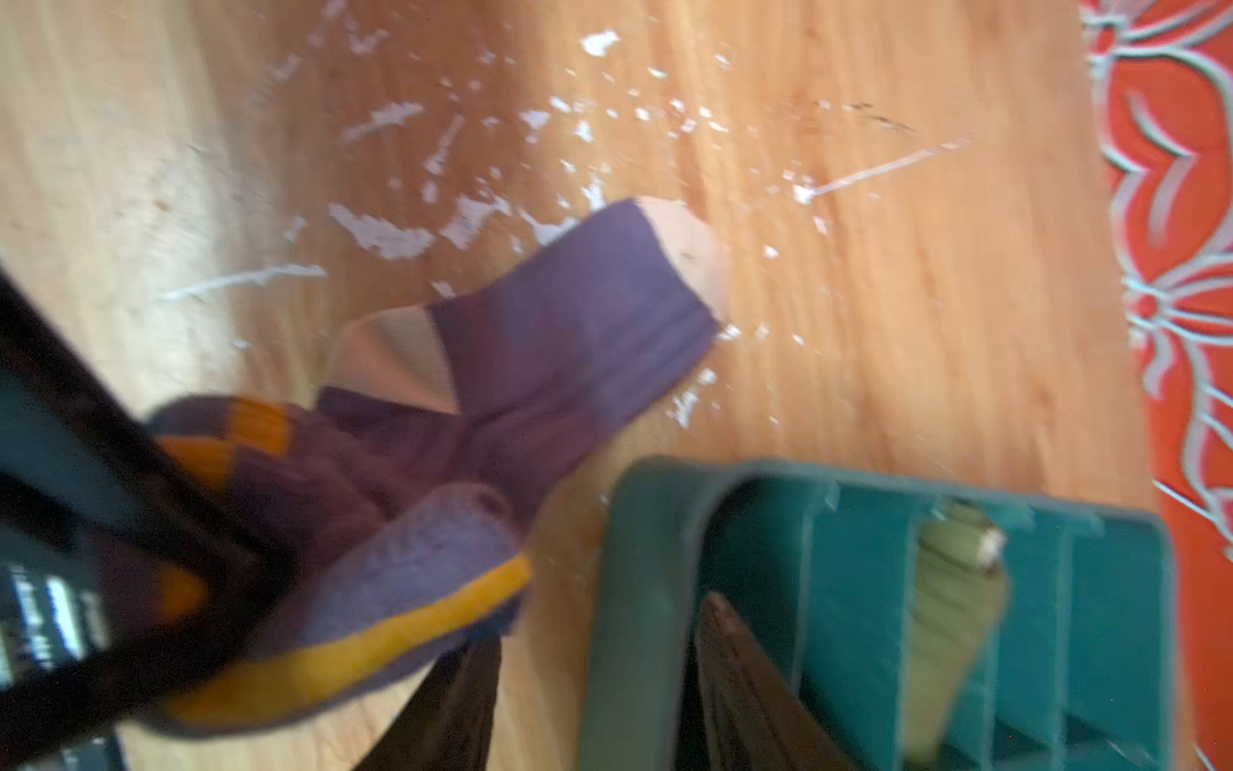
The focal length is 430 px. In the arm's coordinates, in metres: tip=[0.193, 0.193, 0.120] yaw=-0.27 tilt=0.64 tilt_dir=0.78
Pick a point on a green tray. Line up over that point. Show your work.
Green tray: at (794, 536)
Where the gripper would land: (515, 513)
Gap right in the image ≈ 0.096 m
Gap up in the image ≈ -0.002 m
Image right, in the arm's axes = (cos(yaw), sin(yaw)) = (cos(-0.27), sin(-0.27)) = (0.964, -0.267)
Image up, in the arm's axes = (-sin(yaw), cos(yaw)) = (0.267, 0.964)
Move = gap right × image right + gap up × image up = 0.096 × (0.964, -0.267) + (-0.002) × (0.267, 0.964) = (0.092, -0.028) m
Target = tip + move = (0.193, 0.193) + (0.092, -0.028) = (0.285, 0.165) m
Length of the move = √(0.092² + (-0.028)²) = 0.096 m
Lined up before moving (within 0.02 m)? 0.096 ≥ 0.02, so no
